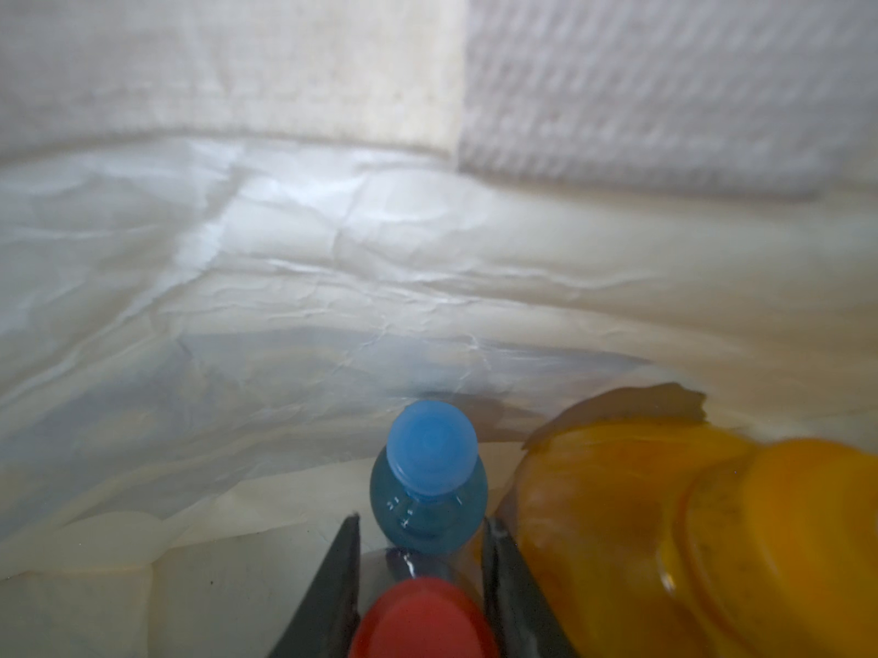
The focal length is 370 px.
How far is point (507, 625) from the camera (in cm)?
7.3
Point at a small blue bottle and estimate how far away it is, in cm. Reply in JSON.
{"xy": [429, 489], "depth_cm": 12.4}
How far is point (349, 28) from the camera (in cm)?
4.1
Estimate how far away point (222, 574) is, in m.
0.242
